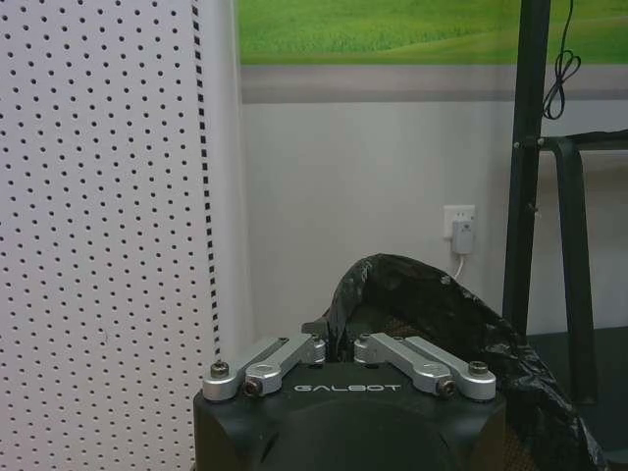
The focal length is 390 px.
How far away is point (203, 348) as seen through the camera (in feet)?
1.43

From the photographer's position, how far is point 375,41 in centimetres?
89.7

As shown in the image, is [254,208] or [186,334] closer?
[186,334]

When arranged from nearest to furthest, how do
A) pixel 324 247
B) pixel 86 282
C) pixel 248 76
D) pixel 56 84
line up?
pixel 56 84, pixel 86 282, pixel 248 76, pixel 324 247

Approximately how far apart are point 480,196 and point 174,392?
33.62 inches

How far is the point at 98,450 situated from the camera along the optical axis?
440mm

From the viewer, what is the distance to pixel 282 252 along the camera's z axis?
96.3 cm

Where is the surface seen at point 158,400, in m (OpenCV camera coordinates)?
(-0.180, 0.181, 0.439)

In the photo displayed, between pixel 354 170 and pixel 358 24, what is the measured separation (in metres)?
0.33

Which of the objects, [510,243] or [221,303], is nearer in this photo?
[221,303]

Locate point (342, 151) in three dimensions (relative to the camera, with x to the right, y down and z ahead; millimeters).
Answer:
(64, -220, 935)

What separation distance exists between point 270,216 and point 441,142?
18.10 inches

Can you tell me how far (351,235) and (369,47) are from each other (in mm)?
448

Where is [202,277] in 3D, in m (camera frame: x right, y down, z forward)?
(-0.124, 0.038, 0.422)

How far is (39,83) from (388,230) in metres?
0.77

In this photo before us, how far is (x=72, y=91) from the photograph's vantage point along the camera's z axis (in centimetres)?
37.6

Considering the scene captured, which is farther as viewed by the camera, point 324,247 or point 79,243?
point 324,247

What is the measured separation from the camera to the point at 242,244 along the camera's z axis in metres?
0.47

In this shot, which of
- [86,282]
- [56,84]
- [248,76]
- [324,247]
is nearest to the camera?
[56,84]

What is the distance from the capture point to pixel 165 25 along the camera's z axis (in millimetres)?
376

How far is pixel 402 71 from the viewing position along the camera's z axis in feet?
3.00

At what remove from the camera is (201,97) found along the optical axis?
401 mm

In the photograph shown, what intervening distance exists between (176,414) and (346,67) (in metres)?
0.80
